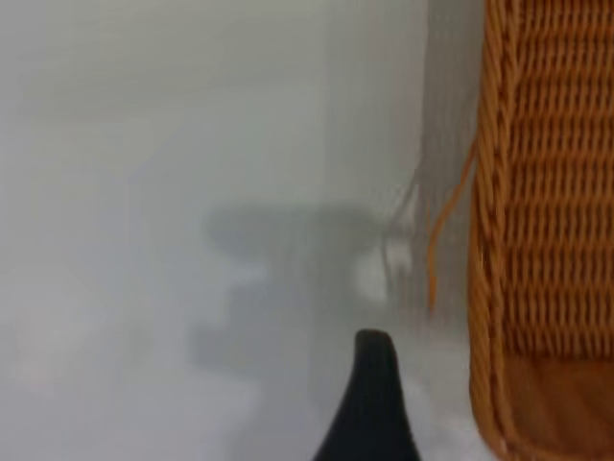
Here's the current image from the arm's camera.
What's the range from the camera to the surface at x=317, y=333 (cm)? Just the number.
35.4
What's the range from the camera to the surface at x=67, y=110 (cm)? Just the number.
36.7
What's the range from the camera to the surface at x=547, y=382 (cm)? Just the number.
30.8
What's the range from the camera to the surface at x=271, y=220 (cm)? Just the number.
35.9
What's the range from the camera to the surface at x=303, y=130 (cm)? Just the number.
36.3
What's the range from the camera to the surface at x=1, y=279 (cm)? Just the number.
36.0
